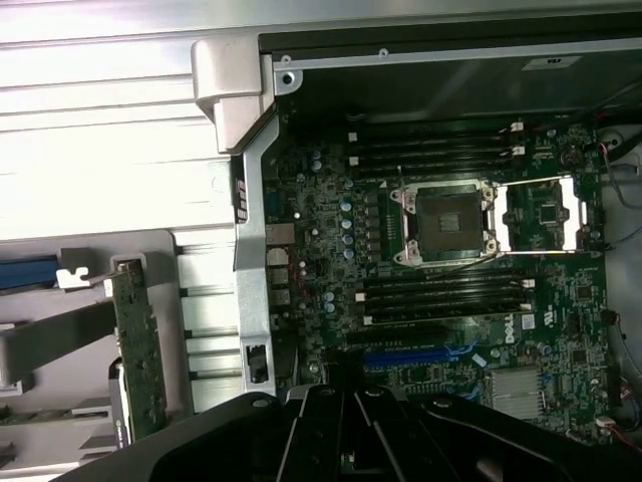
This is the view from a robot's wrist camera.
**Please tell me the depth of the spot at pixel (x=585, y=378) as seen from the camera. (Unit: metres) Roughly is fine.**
0.36 m.

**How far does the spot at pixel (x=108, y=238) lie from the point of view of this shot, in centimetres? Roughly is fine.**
37 cm.

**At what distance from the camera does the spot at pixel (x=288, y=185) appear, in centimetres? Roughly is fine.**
35 cm.

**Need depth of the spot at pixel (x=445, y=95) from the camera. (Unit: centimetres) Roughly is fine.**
28 cm.

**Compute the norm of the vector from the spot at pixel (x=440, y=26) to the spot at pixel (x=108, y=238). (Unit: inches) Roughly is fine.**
13 in.

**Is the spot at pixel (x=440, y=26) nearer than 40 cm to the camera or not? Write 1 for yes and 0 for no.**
1

